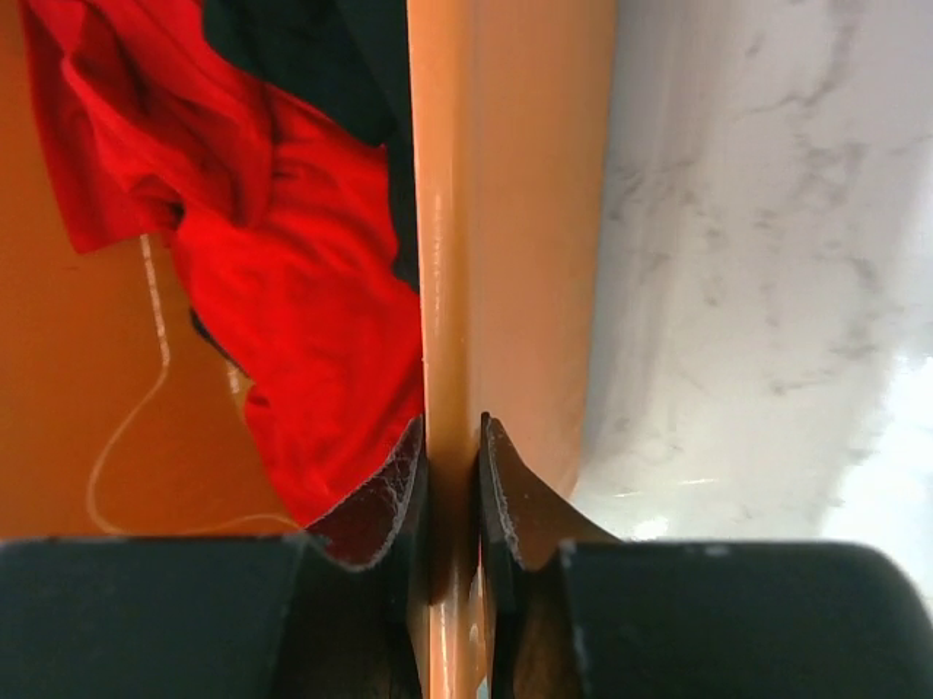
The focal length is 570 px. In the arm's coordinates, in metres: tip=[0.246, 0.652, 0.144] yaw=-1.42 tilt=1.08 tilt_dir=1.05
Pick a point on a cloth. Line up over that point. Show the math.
Cloth: at (164, 139)
Going straight down, the gripper lands at: (722, 353)
Offset right in the image ≈ -0.174 m
Offset up in the image ≈ 0.082 m
Image right, in the arm's axes = (cos(yaw), sin(yaw)) = (cos(-1.42), sin(-1.42)) = (0.150, -0.989)
Image up, in the arm's axes = (-sin(yaw), cos(yaw)) = (0.989, 0.150)
Move = offset right * image right + offset up * image up = -0.174 * (0.150, -0.989) + 0.082 * (0.989, 0.150) = (0.055, 0.184) m
New position = tip + move = (0.246, 0.652) + (0.055, 0.184) = (0.301, 0.836) m
Length of the move = sqrt(0.055^2 + 0.184^2) = 0.192 m
Lined up before moving (within 0.02 m)? 0.192 >= 0.02, so no
